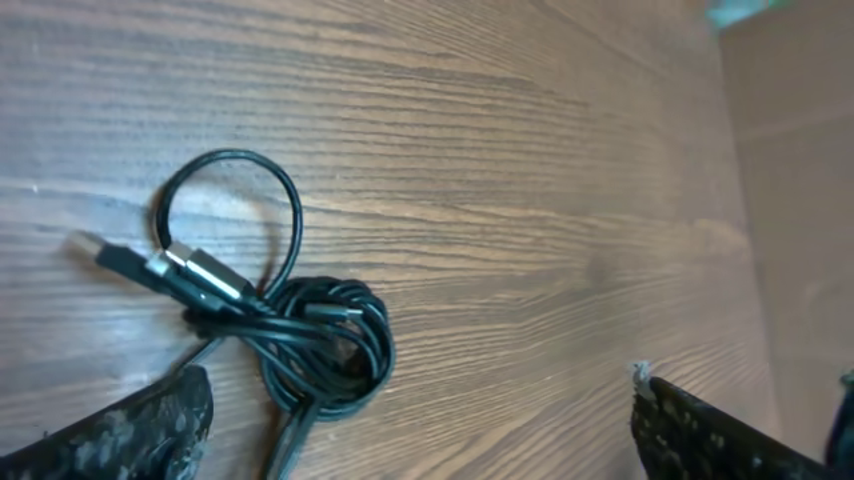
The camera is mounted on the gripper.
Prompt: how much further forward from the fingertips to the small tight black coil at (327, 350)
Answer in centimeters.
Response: 10.7

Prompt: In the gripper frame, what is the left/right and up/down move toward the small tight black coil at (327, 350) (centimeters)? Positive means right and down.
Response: [-5.2, 7.8]

